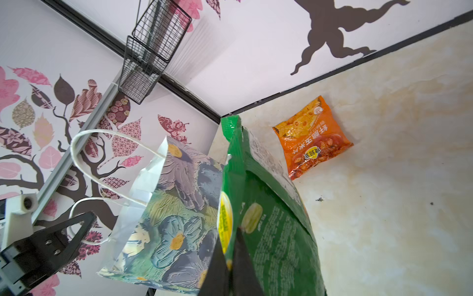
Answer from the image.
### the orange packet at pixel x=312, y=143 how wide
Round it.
Something like 13 cm.

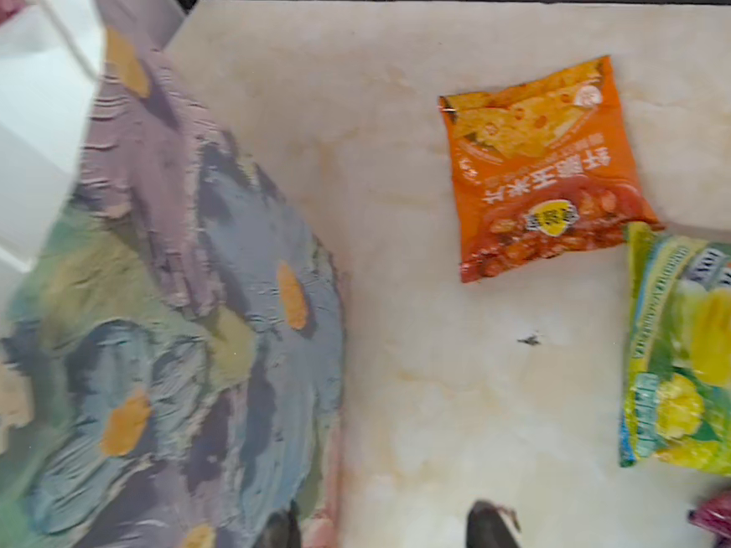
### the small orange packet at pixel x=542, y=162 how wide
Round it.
Something like 13 cm.

